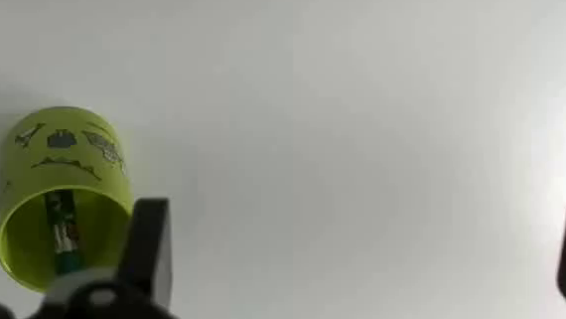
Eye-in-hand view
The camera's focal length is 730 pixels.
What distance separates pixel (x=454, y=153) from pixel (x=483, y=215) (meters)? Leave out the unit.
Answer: 0.082
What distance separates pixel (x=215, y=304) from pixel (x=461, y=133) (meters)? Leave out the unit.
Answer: 0.250
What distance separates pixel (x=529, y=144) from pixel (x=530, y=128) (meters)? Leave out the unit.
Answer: 0.016
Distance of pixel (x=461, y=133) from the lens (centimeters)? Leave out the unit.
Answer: 59.8
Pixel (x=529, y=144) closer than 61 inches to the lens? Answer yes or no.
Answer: Yes.
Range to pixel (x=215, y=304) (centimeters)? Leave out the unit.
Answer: 62.8
